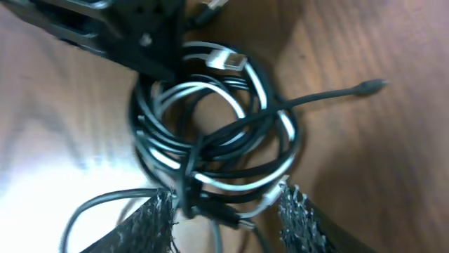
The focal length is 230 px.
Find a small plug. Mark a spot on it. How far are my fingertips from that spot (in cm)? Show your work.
Where the fingertips would meet: pixel (222, 209), depth ≈ 9.5 cm
Small plug: pixel (370, 87), depth ≈ 18.4 cm
Forward = object depth - fingertip depth = 18.4 - 9.5 = 8.9 cm
Right of the fingertips ≈ 12.0 cm
Down from the fingertips ≈ -6.6 cm
Total distance = sqrt(forward^2 + right^2 + down^2) = sqrt(8.9^2 + 12.0^2 + (-6.6)^2) = 16.3 cm
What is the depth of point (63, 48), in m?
0.197
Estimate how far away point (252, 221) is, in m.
0.164
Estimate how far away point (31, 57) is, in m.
0.196
